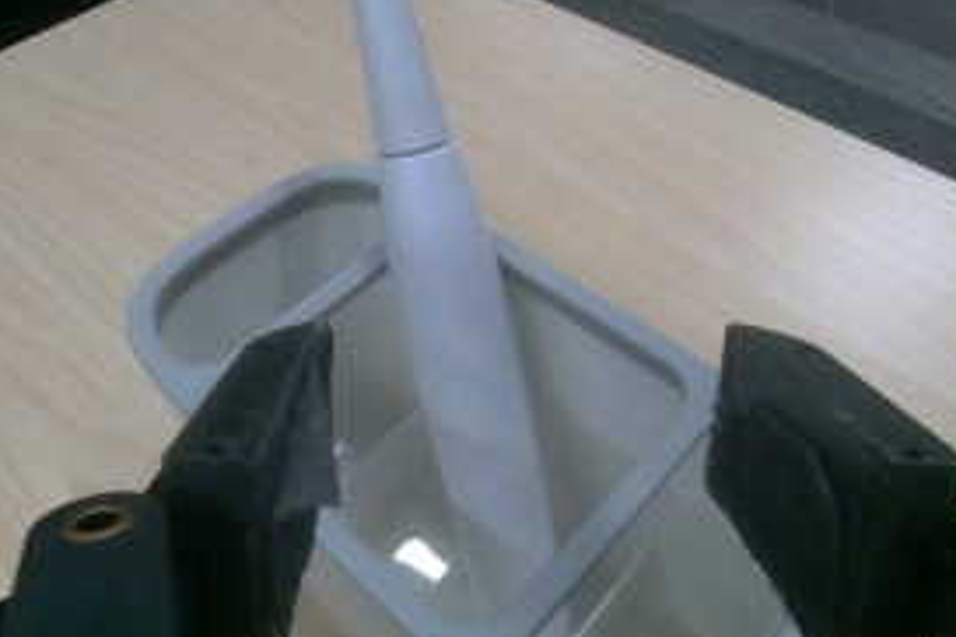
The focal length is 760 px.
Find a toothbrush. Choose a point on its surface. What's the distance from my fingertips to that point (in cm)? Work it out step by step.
Where the fingertips would meet: at (514, 369), depth ~ 11.2 cm
Toothbrush: at (435, 236), depth ~ 15.6 cm
Forward = object depth - fingertip depth = 15.6 - 11.2 = 4.4 cm
Right of the fingertips ~ -1.2 cm
Down from the fingertips ~ -2.5 cm
Straight-line distance = sqrt(forward**2 + right**2 + down**2) = sqrt(4.4**2 + (-1.2)**2 + (-2.5)**2) = 5.2 cm
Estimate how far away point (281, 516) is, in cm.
7.5
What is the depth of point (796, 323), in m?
0.295
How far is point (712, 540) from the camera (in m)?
0.166
